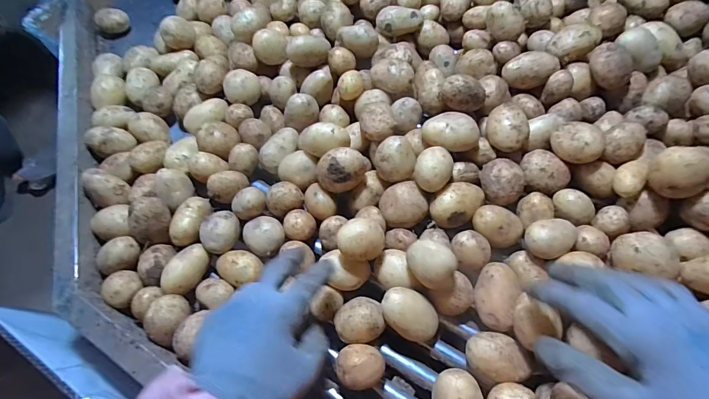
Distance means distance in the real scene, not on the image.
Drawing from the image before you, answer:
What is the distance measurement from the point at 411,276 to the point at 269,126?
275 millimetres

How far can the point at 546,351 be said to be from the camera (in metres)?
0.28

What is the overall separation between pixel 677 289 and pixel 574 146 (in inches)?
7.12

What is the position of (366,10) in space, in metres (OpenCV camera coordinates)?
(0.018, -0.283, 0.558)

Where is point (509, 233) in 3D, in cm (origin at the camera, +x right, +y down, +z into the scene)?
(16.6, 3.6, 40.1)

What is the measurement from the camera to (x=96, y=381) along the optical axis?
38.6 centimetres

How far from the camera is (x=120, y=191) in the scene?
45.3cm

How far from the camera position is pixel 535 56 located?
465mm

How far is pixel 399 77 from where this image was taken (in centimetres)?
46.2

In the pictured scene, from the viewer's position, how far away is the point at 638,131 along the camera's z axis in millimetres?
409

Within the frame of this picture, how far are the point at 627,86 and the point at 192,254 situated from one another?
0.56 metres

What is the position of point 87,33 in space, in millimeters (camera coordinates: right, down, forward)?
(-434, -270, 606)

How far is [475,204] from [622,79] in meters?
0.24

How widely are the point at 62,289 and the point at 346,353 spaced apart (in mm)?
303

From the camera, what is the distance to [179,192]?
1.461ft

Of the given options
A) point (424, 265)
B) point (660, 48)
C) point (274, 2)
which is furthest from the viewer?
point (274, 2)

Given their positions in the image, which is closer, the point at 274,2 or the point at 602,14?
the point at 602,14

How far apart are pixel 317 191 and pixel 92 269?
0.27 m

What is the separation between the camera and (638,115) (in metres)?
0.43

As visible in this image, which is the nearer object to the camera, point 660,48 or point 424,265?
point 424,265

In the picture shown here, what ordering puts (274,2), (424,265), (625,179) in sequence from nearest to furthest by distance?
1. (424,265)
2. (625,179)
3. (274,2)

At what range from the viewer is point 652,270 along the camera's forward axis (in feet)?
1.15

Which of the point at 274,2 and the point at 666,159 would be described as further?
the point at 274,2
